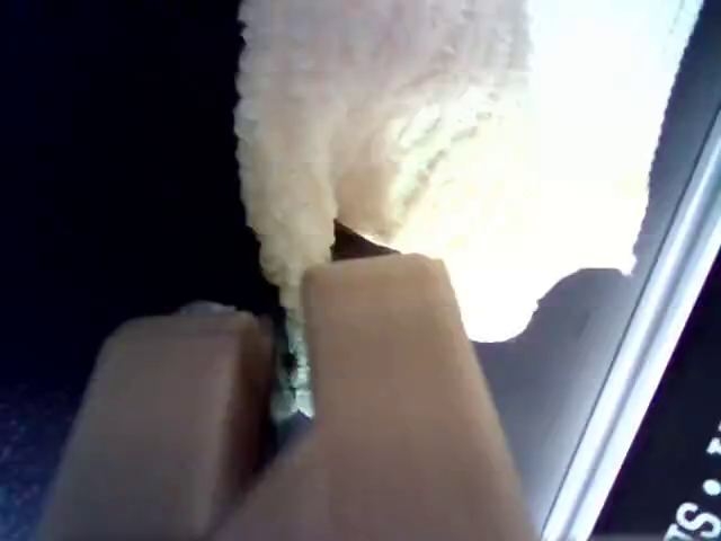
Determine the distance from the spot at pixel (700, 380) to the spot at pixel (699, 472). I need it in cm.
6.5
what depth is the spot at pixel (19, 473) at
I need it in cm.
12.9
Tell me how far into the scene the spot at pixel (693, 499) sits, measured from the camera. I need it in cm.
39.4
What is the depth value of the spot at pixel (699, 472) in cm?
38.9
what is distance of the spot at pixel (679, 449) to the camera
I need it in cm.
39.6
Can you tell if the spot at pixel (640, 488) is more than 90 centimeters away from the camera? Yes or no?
No.
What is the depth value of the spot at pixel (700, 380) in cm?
38.1
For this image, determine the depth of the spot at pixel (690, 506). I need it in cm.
39.6
